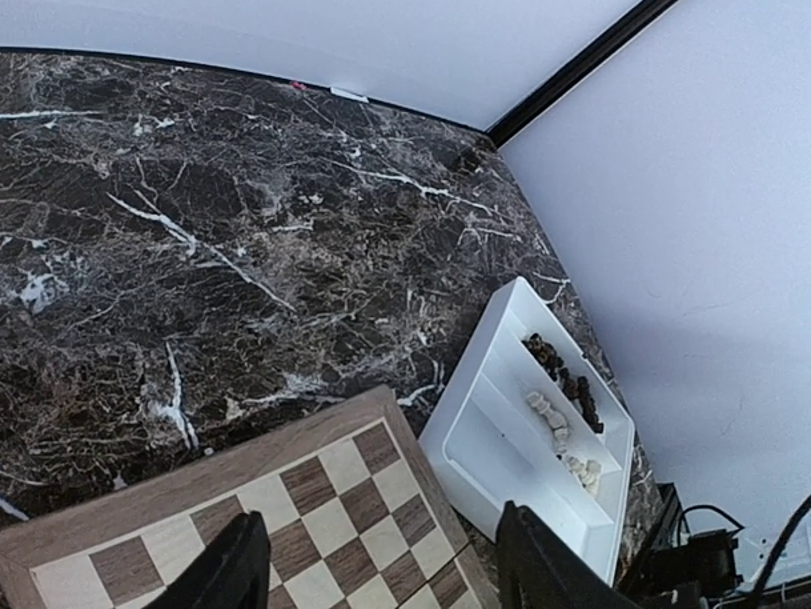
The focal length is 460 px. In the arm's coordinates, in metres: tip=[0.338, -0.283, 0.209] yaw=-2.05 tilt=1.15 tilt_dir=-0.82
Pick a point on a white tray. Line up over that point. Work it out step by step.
White tray: at (486, 443)
Going straight down, the gripper lands at: (191, 545)
Offset right in the image ≈ 0.260 m
Offset up in the image ≈ 0.109 m
Image right, in the arm's axes = (cos(yaw), sin(yaw)) = (cos(-2.05), sin(-2.05)) = (-0.461, -0.887)
Image up, in the arm's axes = (-sin(yaw), cos(yaw)) = (0.887, -0.461)
Move = offset right × image right + offset up × image up = 0.260 × (-0.461, -0.887) + 0.109 × (0.887, -0.461) = (-0.023, -0.281) m
Goal = tip + move = (0.338, -0.283) + (-0.023, -0.281) = (0.315, -0.564) m
Distance to move = √((-0.023)² + (-0.281)²) = 0.282 m
Already lined up (within 0.02 m)? 0.282 ≥ 0.02, so no
